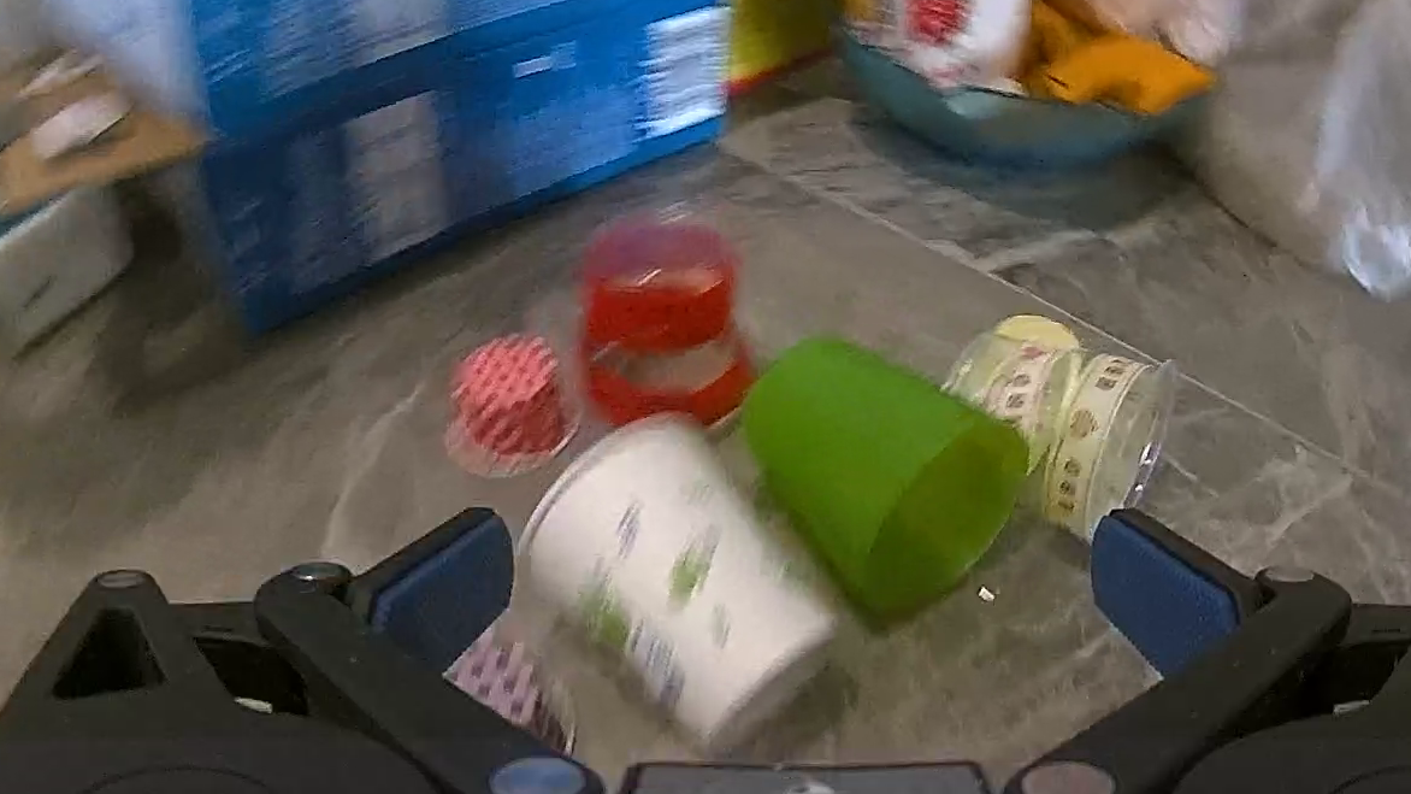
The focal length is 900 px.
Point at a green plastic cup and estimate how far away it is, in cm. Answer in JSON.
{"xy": [897, 476], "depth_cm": 26.3}
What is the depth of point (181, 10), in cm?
26.5
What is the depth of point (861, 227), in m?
0.48
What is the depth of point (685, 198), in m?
0.49
